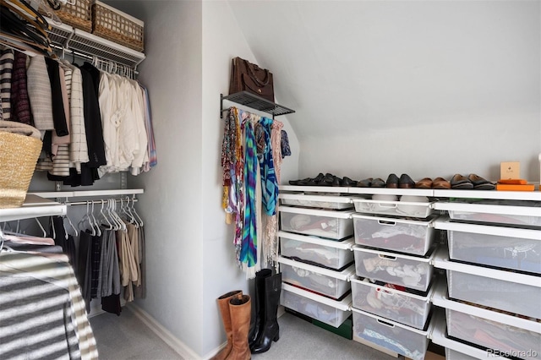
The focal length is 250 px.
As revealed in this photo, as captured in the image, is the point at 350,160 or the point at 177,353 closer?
the point at 177,353

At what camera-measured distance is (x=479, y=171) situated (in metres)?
1.67

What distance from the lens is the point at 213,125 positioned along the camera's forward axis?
1.64m

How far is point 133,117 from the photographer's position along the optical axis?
181cm

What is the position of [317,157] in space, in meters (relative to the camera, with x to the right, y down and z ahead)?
(0.45, -0.21, 2.37)

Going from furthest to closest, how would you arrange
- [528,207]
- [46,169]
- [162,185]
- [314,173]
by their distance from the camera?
[314,173] → [162,185] → [46,169] → [528,207]

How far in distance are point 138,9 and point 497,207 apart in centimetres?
281

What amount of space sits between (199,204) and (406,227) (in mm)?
1260

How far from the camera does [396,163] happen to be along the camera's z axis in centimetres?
196

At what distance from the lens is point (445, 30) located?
141cm

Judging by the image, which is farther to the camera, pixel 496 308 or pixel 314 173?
pixel 314 173

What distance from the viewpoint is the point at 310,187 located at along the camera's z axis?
6.00 feet

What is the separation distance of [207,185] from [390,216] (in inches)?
47.3

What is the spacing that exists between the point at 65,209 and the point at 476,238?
1764 mm

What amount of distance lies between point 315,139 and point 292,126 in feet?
0.82

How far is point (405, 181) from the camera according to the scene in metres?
1.55

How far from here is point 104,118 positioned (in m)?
1.66

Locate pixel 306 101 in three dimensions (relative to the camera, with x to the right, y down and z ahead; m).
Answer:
(0.31, -0.67, 2.12)

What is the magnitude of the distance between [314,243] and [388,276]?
50cm

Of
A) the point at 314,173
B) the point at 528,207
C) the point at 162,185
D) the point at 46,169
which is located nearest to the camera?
the point at 528,207

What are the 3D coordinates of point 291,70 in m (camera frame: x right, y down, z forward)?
(0.16, -0.87, 1.97)

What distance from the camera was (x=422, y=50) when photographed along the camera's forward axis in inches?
60.1

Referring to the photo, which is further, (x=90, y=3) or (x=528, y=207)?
(x=90, y=3)
